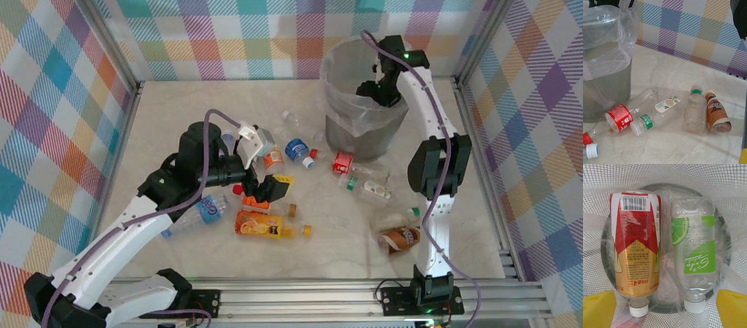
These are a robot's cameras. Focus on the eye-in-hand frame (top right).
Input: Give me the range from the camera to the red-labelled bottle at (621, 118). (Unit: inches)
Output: 15.5
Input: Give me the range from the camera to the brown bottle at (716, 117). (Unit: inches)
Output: 16.6
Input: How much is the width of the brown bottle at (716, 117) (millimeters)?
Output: 52
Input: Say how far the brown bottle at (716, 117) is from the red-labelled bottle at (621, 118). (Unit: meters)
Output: 0.248
